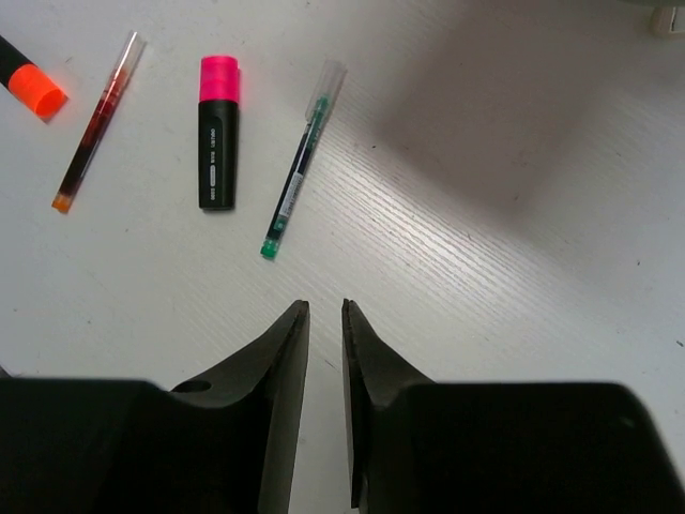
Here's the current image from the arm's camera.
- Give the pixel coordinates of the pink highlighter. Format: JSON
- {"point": [217, 132]}
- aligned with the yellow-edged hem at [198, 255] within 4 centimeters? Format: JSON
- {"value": null}
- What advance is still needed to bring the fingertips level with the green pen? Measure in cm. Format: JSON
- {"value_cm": 14.7}
